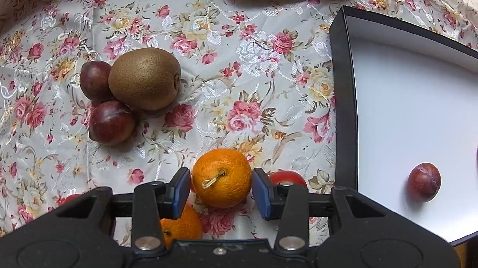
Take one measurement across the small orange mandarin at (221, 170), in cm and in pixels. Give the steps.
Real span ≈ 4.0 cm
Edge pixels: (218, 208), (223, 149)
Span in the image = √((223 - 218)² + (208 - 149)²) = 59 px
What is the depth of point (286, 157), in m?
0.18
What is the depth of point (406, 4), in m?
0.23
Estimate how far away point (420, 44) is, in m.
0.19
